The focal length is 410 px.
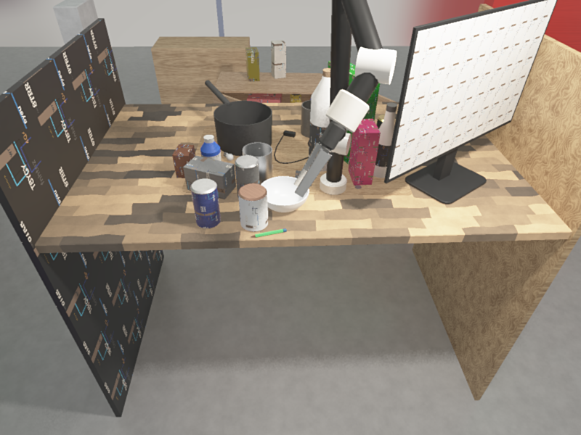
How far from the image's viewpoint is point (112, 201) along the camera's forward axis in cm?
117.5

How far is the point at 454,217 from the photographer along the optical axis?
113.9 centimetres

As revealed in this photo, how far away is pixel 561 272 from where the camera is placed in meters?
2.222

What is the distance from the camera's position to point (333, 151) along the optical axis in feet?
3.725

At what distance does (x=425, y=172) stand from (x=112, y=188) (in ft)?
3.184

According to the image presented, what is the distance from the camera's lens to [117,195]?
1.200 m

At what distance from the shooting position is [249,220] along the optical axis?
41.45 inches

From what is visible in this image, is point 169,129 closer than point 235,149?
No

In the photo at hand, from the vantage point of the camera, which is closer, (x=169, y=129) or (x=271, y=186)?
(x=271, y=186)

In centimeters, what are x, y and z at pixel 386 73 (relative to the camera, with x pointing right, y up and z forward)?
(17.9, 26.8, 75.6)

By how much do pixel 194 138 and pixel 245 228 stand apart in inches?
22.27

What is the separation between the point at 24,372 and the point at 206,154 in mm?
1315

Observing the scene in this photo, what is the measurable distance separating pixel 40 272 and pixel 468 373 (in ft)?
5.316

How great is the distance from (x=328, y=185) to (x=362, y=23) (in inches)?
19.93

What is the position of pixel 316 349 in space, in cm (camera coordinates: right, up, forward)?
(11.6, -59.3, 183.3)

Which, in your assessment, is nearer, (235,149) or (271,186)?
(271,186)

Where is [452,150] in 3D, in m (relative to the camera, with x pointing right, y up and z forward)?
(0.477, 0.197, 1.197)

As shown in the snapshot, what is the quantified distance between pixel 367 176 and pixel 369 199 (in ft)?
0.268

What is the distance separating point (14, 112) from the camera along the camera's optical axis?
961 millimetres

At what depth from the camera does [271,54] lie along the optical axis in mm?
2383

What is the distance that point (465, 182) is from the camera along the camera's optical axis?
126.1 centimetres
